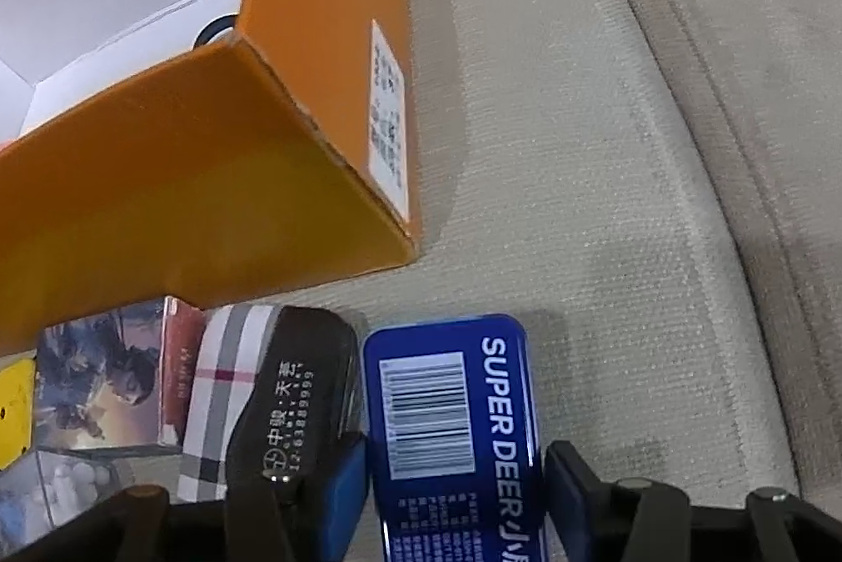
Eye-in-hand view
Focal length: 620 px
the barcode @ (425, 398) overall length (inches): 1.0
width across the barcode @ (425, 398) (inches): 0.7
